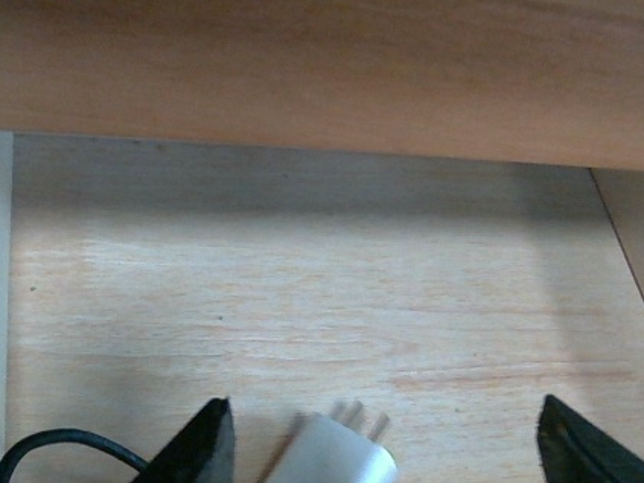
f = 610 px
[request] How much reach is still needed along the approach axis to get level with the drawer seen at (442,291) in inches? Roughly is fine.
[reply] 8 in.
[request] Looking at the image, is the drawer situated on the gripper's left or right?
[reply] I'm going with right.
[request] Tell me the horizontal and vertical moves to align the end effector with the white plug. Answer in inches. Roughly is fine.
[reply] Needs 0 in left and 4 in down to point at the white plug.
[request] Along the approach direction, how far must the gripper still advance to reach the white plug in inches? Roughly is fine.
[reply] About 4 in.
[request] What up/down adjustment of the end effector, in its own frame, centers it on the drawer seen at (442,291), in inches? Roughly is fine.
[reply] The gripper's vertical error to the drawer seen at (442,291), expressed in its own frame, is 3 in down.
